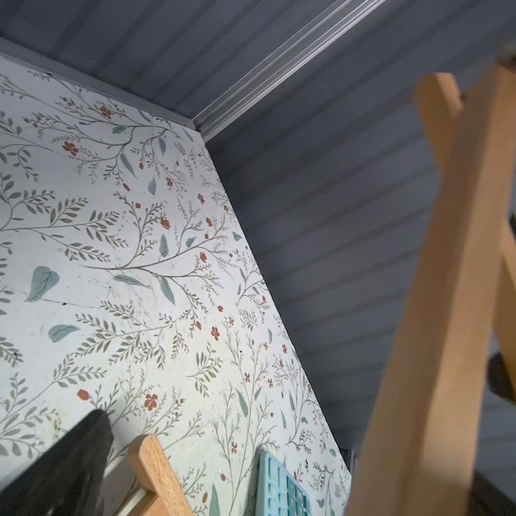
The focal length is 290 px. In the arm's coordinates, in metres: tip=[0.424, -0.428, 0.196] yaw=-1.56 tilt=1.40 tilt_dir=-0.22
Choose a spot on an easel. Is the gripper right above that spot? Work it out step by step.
Easel: at (419, 418)
Where the gripper would land: (0, 490)
Offset right in the picture ≈ -0.005 m, after correcting for the viewing angle (in raw pixels, the point is right of the landing spot)
Offset up in the picture ≈ -0.011 m, after correcting for the viewing angle (in raw pixels, the point is above the landing spot)
Picture right, in the arm's axes = (cos(yaw), sin(yaw)) = (cos(-1.56), sin(-1.56)) = (0.011, -1.000)
Picture up, in the arm's axes = (-sin(yaw), cos(yaw)) = (1.000, 0.011)
Move = offset right × picture right + offset up × picture up = -0.005 × (0.011, -1.000) + (-0.011) × (1.000, 0.011) = (-0.011, 0.005) m
New position = tip + move = (0.424, -0.428) + (-0.011, 0.005) = (0.413, -0.423) m
Length of the move = √((-0.011)² + 0.005²) = 0.012 m
Lined up (within 0.02 m)? 0.012 < 0.02, so yes
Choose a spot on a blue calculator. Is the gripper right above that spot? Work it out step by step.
Blue calculator: at (281, 495)
Where the gripper would land: (0, 490)
Offset right in the picture ≈ 0.289 m
Offset up in the picture ≈ 0.034 m
Picture right, in the arm's axes = (cos(yaw), sin(yaw)) = (cos(-1.56), sin(-1.56)) = (0.011, -1.000)
Picture up, in the arm's axes = (-sin(yaw), cos(yaw)) = (1.000, 0.011)
Move = offset right × picture right + offset up × picture up = 0.289 × (0.011, -1.000) + 0.034 × (1.000, 0.011) = (0.037, -0.289) m
New position = tip + move = (0.424, -0.428) + (0.037, -0.289) = (0.461, -0.717) m
Length of the move = √(0.037² + (-0.289)²) = 0.291 m
Lined up (within 0.02 m)? 0.291 ≥ 0.02, so no
